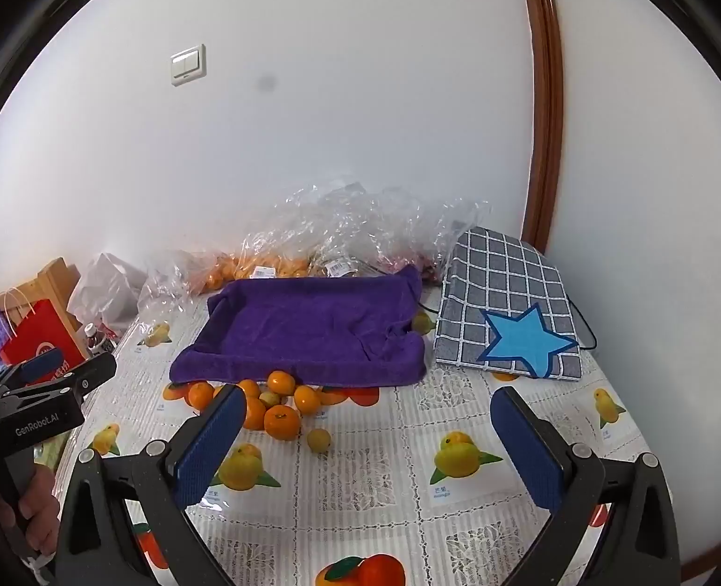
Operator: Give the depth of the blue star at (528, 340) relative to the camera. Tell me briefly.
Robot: Maybe 378 mm.
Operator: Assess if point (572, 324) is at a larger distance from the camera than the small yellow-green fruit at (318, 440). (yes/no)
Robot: Yes.
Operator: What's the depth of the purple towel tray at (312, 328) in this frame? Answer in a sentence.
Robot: The depth is 457 mm.
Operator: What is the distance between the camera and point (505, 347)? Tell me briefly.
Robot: 374 mm.
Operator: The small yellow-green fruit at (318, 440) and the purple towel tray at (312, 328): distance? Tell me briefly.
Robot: About 205 mm, straight-line.
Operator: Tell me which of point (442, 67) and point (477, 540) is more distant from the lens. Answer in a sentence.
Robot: I think point (442, 67).
